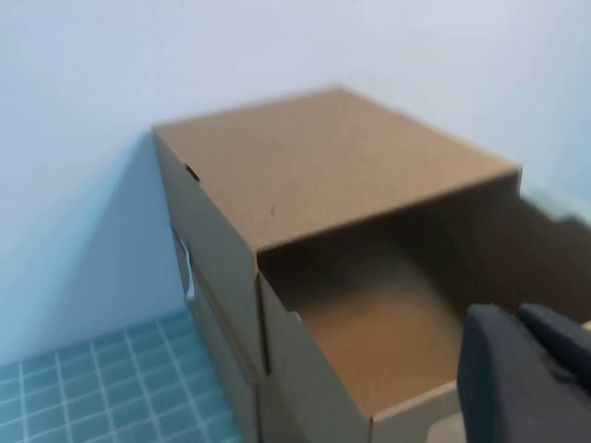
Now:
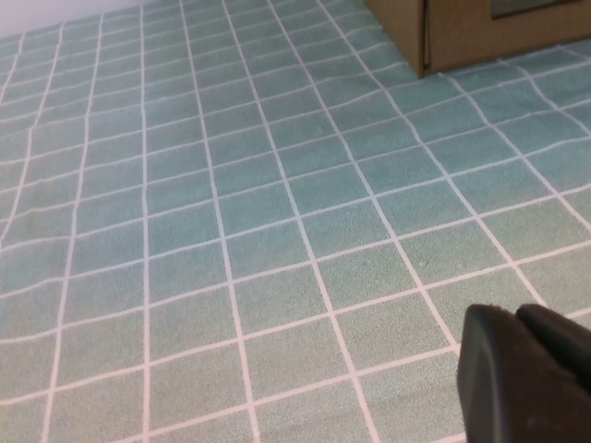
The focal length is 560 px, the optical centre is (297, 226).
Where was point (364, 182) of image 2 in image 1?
out of view
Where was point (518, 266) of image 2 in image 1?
out of view
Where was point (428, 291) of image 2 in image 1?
out of view
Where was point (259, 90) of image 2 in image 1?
out of view
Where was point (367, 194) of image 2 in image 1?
out of view
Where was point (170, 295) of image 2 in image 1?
out of view
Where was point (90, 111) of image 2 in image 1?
out of view
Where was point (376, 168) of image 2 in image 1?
out of view
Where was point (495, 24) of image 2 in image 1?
out of view
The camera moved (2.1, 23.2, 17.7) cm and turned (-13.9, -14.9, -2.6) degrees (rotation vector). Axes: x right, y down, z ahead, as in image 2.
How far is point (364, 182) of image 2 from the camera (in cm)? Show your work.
Match in image 1: out of view, so can't triangulate
Estimated depth ~ 29.7 cm
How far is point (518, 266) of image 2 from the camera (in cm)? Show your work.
Match in image 1: out of view, so can't triangulate
Estimated depth ~ 23.9 cm
